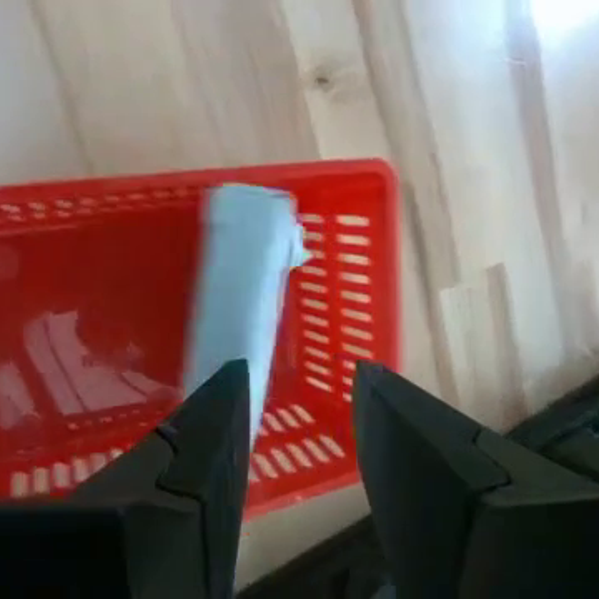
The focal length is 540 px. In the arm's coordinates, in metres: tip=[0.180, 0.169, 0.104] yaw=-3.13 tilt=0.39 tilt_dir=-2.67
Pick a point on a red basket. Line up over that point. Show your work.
Red basket: at (130, 333)
Where the gripper would land: (193, 293)
Offset right in the picture ≈ -0.024 m
Offset up in the picture ≈ -0.014 m
Picture right, in the arm's axes = (cos(yaw), sin(yaw)) = (cos(-3.13), sin(-3.13)) = (-1.000, -0.012)
Picture up, in the arm's axes = (-sin(yaw), cos(yaw)) = (0.012, -1.000)
Move = offset right · picture right + offset up · picture up = -0.024 · (-1.000, -0.012) + (-0.014) · (0.012, -1.000) = (0.024, 0.014) m
Target = tip + move = (0.180, 0.169) + (0.024, 0.014) = (0.204, 0.183) m
Distance to move = √(0.024² + 0.014²) = 0.028 m
Lined up before the move (within 0.02 m)? 0.028 ≥ 0.02, so no
